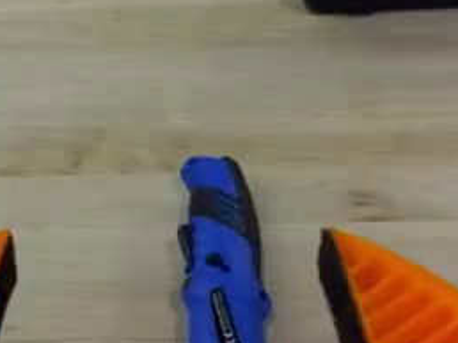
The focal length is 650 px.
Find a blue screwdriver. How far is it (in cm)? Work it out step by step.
Position in the image: (226, 295)
Edges: (189, 332), (264, 326)
Apparent size = sqrt((264 - 189)^2 + (332 - 326)^2) = 75 px
True size: about 4.6 cm
Depth = focal length * true size / apparent size = 650 * 4.6 / 75 = 39.9 cm
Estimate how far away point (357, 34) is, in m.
0.56
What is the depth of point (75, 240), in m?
0.47
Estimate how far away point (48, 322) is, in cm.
44.4
